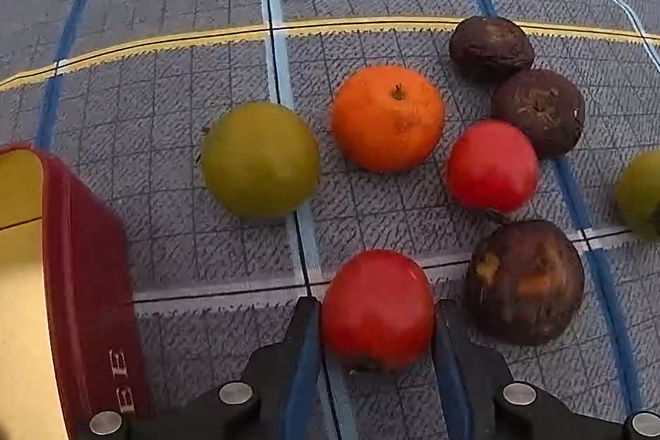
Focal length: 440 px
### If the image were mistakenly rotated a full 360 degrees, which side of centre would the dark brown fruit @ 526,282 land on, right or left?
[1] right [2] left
1

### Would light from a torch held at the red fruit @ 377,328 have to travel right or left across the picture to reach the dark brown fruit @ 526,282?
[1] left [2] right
2

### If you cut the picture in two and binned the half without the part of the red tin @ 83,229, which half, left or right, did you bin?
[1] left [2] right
2

